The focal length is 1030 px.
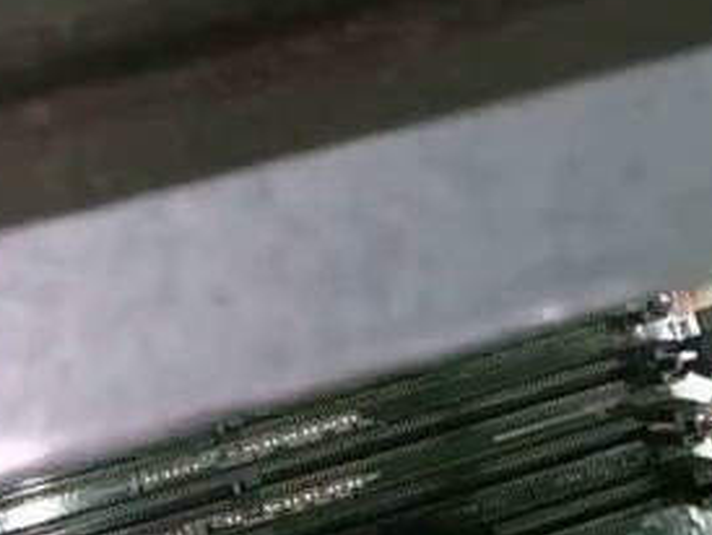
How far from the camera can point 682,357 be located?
173 mm

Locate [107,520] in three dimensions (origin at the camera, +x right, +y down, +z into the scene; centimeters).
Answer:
(-4.1, 4.2, 17.5)

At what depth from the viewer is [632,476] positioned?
180 millimetres

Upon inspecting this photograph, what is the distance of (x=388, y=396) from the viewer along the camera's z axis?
0.178 m

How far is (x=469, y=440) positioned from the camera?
0.179m

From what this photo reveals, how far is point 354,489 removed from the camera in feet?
0.582

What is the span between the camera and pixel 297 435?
17.8 cm

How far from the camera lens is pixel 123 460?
17.6 centimetres

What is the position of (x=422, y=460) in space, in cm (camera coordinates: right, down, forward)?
(1.1, 3.3, 17.8)

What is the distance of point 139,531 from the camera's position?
175 millimetres

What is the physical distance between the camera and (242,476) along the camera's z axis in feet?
0.580

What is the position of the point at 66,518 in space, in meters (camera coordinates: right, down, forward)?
(-0.048, 0.041, 0.174)
